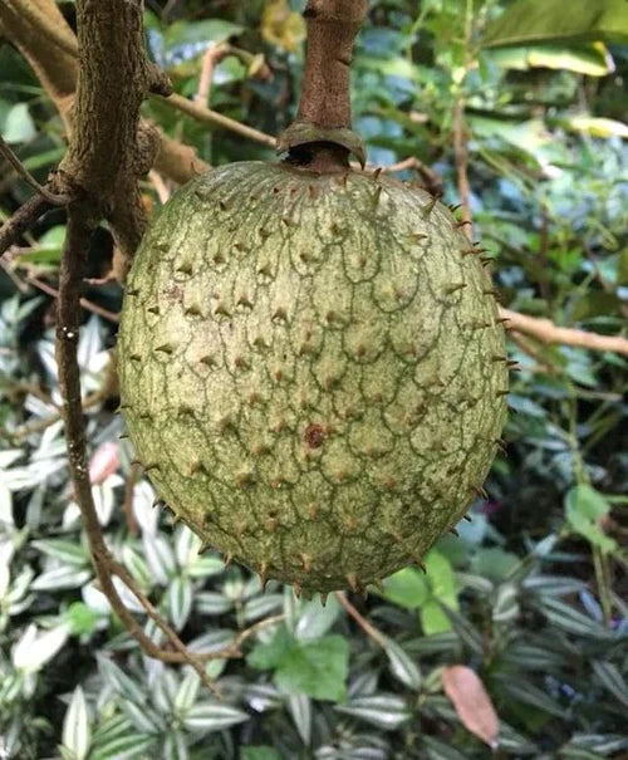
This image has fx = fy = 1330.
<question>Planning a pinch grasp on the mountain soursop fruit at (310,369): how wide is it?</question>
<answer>Somewhere near 13.2 cm.</answer>
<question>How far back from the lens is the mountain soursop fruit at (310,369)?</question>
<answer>44.5 cm.</answer>
